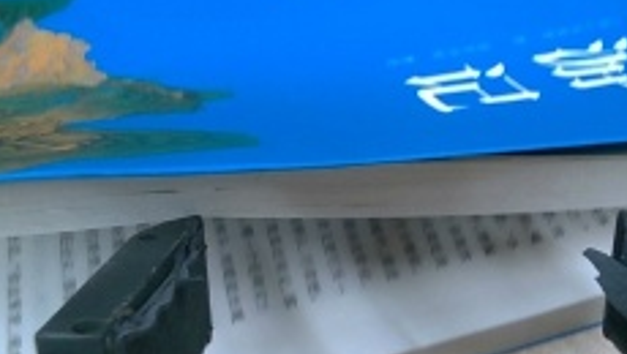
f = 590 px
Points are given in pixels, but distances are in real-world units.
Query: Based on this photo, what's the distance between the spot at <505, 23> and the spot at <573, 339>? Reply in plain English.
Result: ~4 in
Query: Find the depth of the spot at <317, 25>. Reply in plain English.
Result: Maybe 7 in.
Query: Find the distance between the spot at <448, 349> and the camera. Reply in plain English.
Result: The spot at <448, 349> sits about 6 in away.
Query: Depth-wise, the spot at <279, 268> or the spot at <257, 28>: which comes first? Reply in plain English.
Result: The closer one is the spot at <279, 268>.
